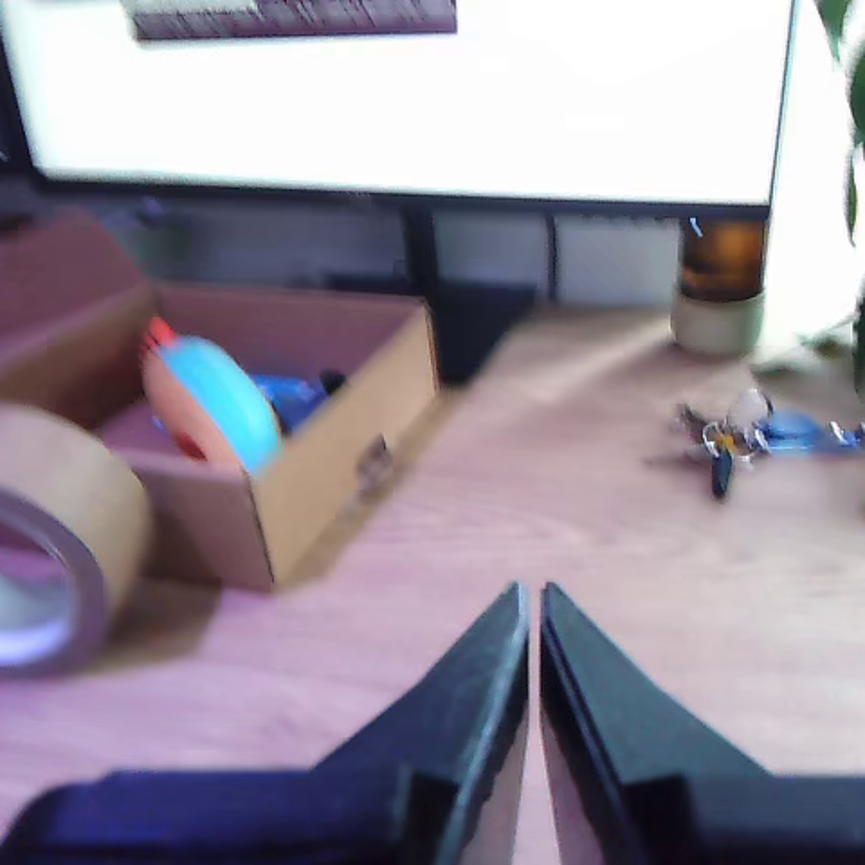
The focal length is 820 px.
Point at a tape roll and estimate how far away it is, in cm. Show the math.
Pixel: (22, 469)
Endpoints: (41, 411), (41, 671)
Size in pixels = 671 - 411 = 260 px
Actual size: about 10.6 cm
Depth = focal length * actual size / size in pixels = 820 * 10.6 / 260 = 33.4 cm
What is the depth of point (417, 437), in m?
0.50
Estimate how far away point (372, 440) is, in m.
0.45
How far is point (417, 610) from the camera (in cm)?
36.9
